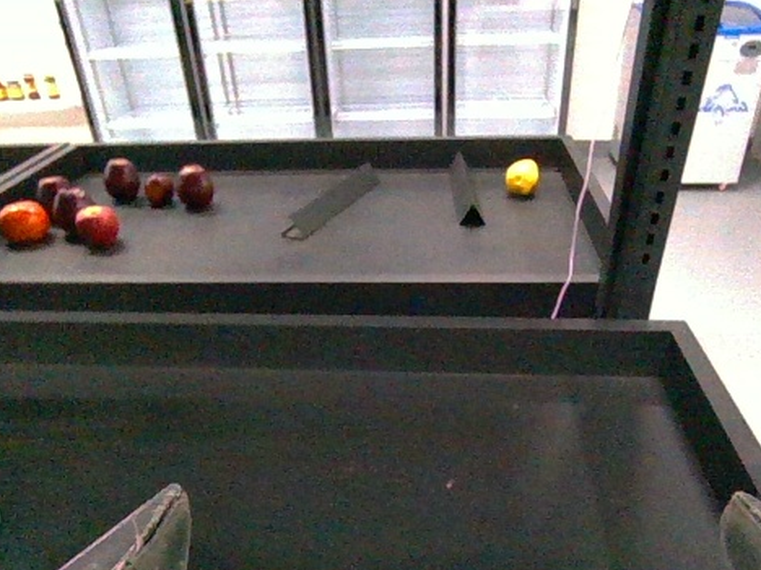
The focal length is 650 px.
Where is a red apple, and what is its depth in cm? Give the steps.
Location: (96, 221)
Opposite edges: (77, 227), (119, 227)
Size in pixels = 119 - 77 = 42 px
True size ≈ 7.4 cm
Distance from the camera = focal length * true size / size in pixels = 650 * 7.4 / 42 = 114.5 cm
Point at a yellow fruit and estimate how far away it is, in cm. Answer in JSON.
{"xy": [522, 174], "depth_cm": 135.9}
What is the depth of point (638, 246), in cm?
76.7
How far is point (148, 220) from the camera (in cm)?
131.6
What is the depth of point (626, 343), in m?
0.797
